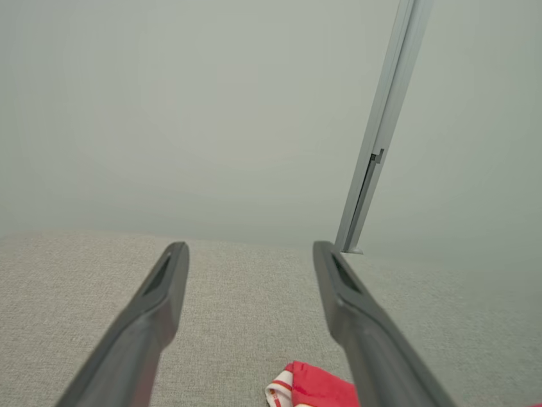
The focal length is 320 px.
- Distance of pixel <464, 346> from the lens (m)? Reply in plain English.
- The distance between the lens and pixel <464, 346> is 0.327 m.
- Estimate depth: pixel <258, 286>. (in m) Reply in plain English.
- The depth of pixel <258, 286> is 0.381 m.
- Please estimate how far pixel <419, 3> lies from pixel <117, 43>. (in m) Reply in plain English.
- The distance from pixel <419, 3> to pixel <117, 43> is 0.597 m.
